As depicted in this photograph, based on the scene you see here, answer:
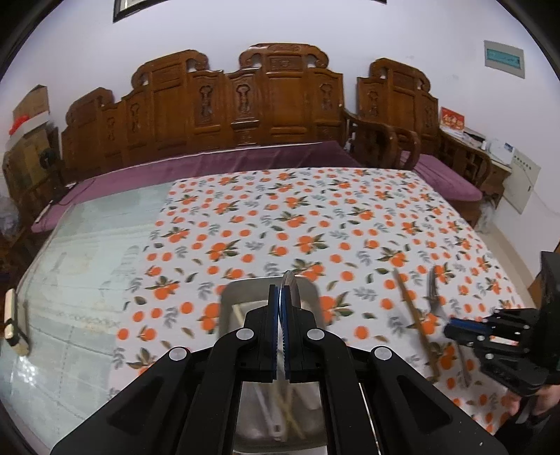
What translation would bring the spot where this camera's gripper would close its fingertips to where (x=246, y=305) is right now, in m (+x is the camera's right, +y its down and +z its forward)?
(-0.047, 0.063, 0.168)

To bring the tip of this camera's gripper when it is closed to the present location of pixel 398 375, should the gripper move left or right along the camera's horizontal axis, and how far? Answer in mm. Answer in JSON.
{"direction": "right", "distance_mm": 40}

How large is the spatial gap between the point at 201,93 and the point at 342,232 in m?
1.16

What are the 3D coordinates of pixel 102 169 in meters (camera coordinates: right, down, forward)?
(-1.254, -0.484, 1.076)

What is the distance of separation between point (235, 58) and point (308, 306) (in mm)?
1332

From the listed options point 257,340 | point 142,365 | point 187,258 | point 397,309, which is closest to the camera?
point 257,340

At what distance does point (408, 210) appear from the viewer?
1.587 feet

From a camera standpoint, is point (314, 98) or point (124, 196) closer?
point (124, 196)

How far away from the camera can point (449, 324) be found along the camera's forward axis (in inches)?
6.52

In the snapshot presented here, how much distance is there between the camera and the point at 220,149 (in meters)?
1.15

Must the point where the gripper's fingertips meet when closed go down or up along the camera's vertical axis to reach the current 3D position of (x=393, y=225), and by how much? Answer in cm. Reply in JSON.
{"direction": "up", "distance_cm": 6.4}

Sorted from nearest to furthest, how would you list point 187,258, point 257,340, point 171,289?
point 257,340
point 171,289
point 187,258

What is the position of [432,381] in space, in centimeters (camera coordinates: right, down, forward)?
(21.0, 19.7, 18.8)

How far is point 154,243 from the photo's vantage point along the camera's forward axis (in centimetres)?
39.9

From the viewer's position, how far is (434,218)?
0.46m

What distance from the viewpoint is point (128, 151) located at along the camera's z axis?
41.93 inches

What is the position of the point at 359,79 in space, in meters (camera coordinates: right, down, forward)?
(0.502, -0.988, 1.007)

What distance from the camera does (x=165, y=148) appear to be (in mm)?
1100

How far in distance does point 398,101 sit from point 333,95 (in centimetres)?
48.7

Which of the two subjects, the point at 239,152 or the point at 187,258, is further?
the point at 239,152

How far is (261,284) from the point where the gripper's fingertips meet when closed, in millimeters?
153

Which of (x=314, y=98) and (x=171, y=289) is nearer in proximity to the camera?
(x=171, y=289)

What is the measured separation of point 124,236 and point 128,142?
1062 millimetres

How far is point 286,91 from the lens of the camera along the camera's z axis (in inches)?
40.71

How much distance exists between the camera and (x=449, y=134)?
1066mm

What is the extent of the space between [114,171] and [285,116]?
3.794 ft

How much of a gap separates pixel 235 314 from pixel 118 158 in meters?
1.44
